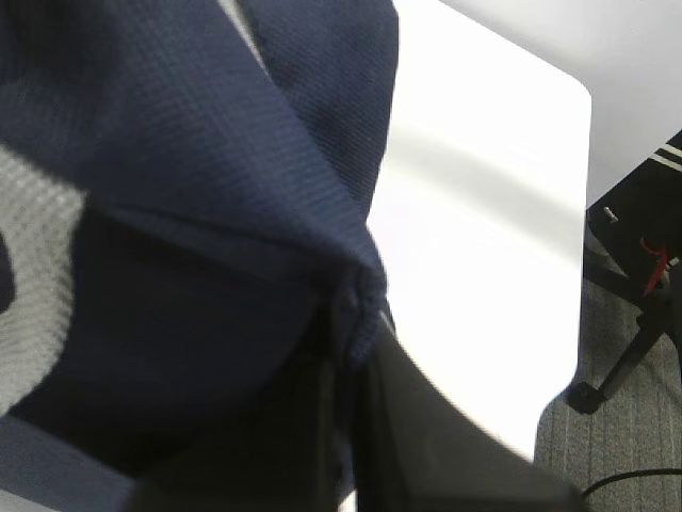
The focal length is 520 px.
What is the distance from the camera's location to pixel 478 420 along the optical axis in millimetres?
301

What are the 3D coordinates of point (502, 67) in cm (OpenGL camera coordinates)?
(17.7, 18.8, -58.0)

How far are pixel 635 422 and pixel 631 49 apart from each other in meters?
1.09

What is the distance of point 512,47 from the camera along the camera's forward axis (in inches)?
24.26

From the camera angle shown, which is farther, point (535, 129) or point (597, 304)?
point (597, 304)

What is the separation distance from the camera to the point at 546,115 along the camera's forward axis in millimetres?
548

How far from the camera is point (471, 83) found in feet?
1.77

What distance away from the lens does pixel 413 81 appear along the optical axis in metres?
0.51

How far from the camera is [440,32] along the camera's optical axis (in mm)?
587

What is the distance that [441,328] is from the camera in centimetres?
33.5

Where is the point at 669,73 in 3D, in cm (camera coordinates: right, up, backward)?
(34.7, 17.5, -55.8)

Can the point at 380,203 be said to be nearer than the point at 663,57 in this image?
Yes

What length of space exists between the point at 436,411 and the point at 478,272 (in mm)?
312

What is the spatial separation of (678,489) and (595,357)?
13.49 inches

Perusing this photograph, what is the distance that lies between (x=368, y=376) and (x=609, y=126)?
64.3 centimetres

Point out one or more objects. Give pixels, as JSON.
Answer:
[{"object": "dark stand", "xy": [639, 309]}]

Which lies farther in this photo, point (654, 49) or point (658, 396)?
point (658, 396)

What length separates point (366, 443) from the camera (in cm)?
8.1
